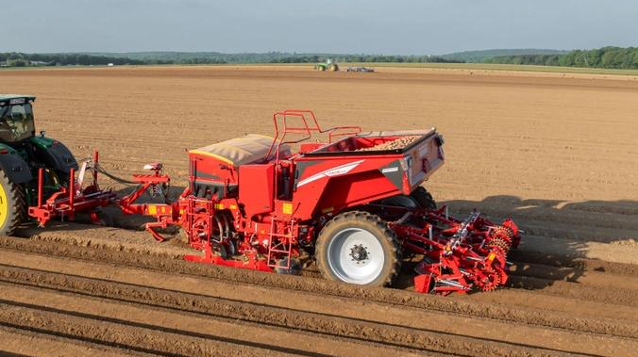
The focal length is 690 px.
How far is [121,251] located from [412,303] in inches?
155

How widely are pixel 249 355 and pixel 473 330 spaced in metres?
2.19

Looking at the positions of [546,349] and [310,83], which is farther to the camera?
[310,83]

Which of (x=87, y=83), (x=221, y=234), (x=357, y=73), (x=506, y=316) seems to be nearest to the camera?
(x=506, y=316)

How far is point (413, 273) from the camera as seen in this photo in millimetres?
8186

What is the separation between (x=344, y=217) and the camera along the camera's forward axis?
24.8 ft

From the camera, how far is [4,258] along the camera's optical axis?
8.23m

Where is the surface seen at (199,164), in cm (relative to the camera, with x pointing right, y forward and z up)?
(-147, 837, 17)

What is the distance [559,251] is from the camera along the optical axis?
30.7 feet

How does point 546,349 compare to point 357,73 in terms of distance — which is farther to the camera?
point 357,73

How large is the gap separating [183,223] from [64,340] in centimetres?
271

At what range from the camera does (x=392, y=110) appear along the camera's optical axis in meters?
29.7

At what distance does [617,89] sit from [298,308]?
139 feet

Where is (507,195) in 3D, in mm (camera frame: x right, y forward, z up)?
(3300, 12625, -309)

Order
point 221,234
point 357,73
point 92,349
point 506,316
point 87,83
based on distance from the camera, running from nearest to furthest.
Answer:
point 92,349, point 506,316, point 221,234, point 87,83, point 357,73

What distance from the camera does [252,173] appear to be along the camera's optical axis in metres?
7.90

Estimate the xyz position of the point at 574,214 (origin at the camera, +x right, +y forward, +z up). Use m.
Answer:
(4.01, 11.40, -0.58)

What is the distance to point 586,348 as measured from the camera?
638 centimetres

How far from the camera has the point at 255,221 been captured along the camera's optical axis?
8117 mm

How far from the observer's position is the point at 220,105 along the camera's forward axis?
29751mm

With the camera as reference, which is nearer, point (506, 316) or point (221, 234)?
point (506, 316)

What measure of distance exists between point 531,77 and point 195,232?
56.9 metres

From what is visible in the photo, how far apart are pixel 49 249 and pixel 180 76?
50.1 metres
